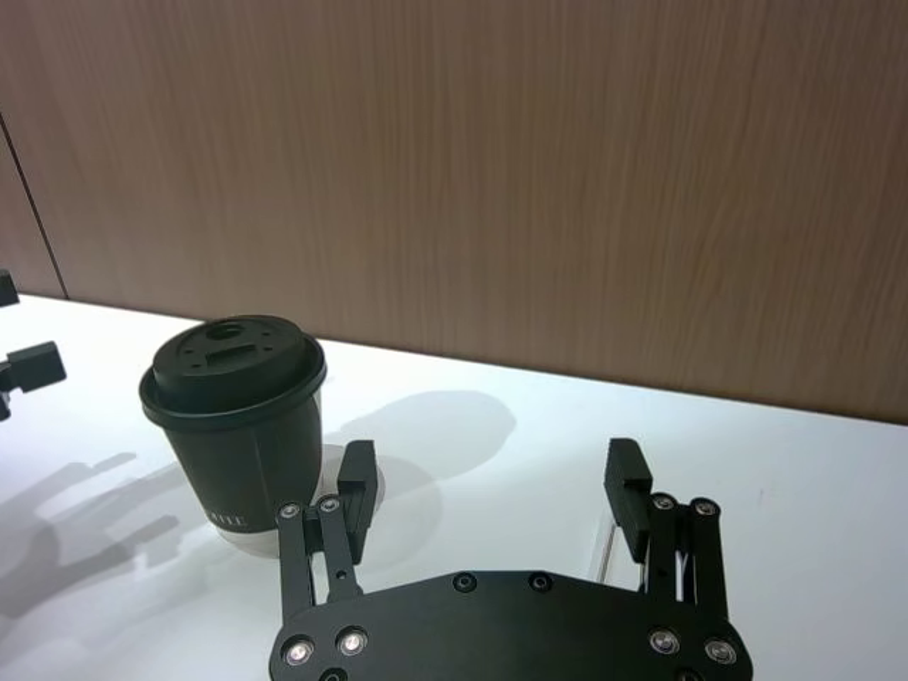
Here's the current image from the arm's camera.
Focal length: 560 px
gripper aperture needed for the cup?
Something like 7.7 cm.
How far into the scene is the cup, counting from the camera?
Looks like 25.5 cm.
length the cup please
It comes to about 11.9 cm.
